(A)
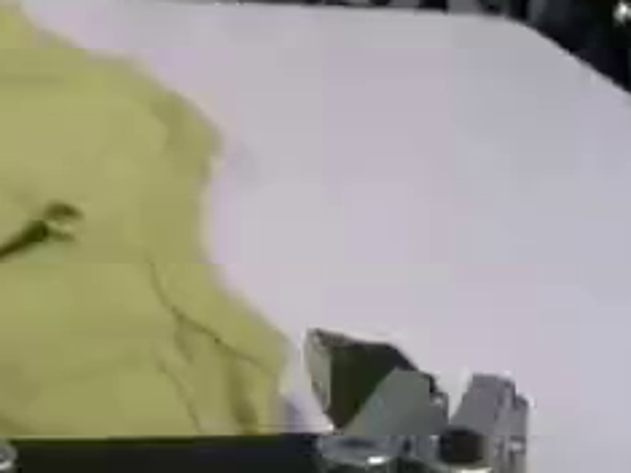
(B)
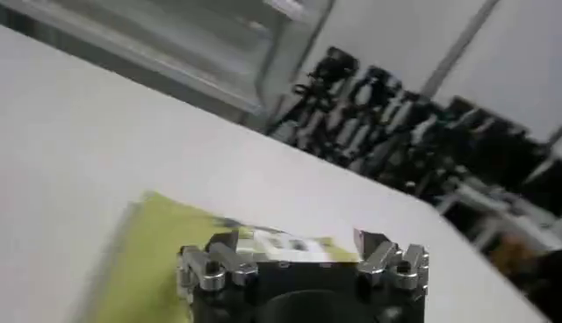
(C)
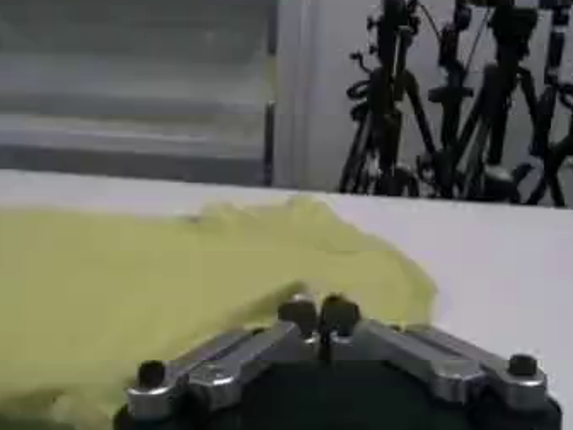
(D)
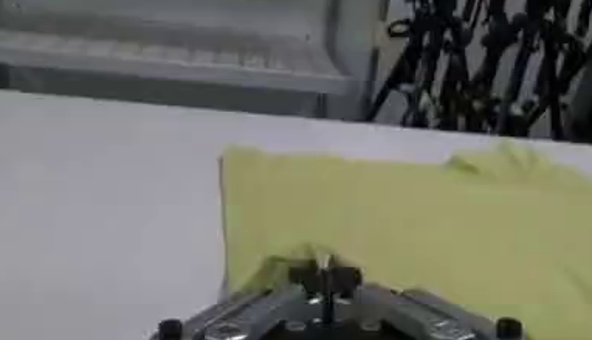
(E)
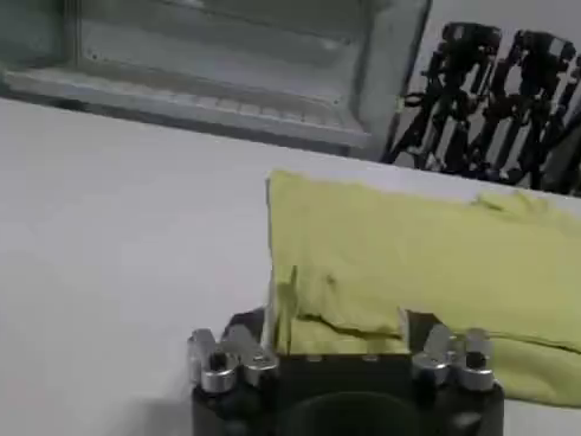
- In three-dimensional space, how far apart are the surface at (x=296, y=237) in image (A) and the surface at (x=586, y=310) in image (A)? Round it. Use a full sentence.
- The segment joining the surface at (x=296, y=237) in image (A) and the surface at (x=586, y=310) in image (A) has a length of 10 cm.
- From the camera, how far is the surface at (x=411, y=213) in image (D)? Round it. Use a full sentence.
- The distance from the camera to the surface at (x=411, y=213) in image (D) is 50 cm.
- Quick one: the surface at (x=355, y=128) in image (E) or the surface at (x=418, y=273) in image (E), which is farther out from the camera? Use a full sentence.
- From the camera's viewpoint, the farther of the surface at (x=418, y=273) in image (E) and the surface at (x=355, y=128) in image (E) is the surface at (x=355, y=128) in image (E).
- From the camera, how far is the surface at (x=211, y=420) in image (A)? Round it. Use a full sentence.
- The distance between the lens and the surface at (x=211, y=420) in image (A) is 23 cm.
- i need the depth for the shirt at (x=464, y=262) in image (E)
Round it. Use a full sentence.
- The estimated depth of the shirt at (x=464, y=262) in image (E) from the camera is 35 cm.
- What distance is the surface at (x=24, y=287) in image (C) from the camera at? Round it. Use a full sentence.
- The estimated depth of the surface at (x=24, y=287) in image (C) from the camera is 48 cm.
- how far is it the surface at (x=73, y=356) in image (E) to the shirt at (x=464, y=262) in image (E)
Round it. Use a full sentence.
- Going straight from the surface at (x=73, y=356) in image (E) to the shirt at (x=464, y=262) in image (E) covers 31 cm.
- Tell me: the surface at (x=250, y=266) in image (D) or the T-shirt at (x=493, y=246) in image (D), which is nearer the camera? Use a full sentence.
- Weighing the surface at (x=250, y=266) in image (D) against the T-shirt at (x=493, y=246) in image (D) for camera distance, the nearer is the surface at (x=250, y=266) in image (D).
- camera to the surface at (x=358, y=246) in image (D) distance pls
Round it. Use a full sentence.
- From the lens, the surface at (x=358, y=246) in image (D) is about 43 cm away.
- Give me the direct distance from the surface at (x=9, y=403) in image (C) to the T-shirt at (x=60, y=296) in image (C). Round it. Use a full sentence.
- The actual distance between the surface at (x=9, y=403) in image (C) and the T-shirt at (x=60, y=296) in image (C) is close to 13 cm.
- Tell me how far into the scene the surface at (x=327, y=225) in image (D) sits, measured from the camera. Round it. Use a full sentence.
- The depth of the surface at (x=327, y=225) in image (D) is 46 cm.
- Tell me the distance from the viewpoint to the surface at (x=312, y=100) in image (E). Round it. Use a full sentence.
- The distance between the lens and the surface at (x=312, y=100) in image (E) is 133 cm.
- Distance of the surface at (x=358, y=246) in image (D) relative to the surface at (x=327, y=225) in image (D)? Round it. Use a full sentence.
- Measured in 3D, the distance from the surface at (x=327, y=225) in image (D) to the surface at (x=358, y=246) in image (D) is 4 cm.
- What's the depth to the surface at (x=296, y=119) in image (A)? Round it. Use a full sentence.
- The distance between the lens and the surface at (x=296, y=119) in image (A) is 43 cm.
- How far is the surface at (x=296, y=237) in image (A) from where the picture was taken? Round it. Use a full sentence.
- Along the camera's viewing axis, the surface at (x=296, y=237) in image (A) is 33 cm out.
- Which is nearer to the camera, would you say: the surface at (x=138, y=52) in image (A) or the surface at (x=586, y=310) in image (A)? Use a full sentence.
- In the comparison between the surface at (x=138, y=52) in image (A) and the surface at (x=586, y=310) in image (A), the closer to the camera is the surface at (x=586, y=310) in image (A).
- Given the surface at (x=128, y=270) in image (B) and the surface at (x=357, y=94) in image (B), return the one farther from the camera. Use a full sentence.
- Between the surface at (x=357, y=94) in image (B) and the surface at (x=128, y=270) in image (B), the one that lies farther from the camera is the surface at (x=357, y=94) in image (B).
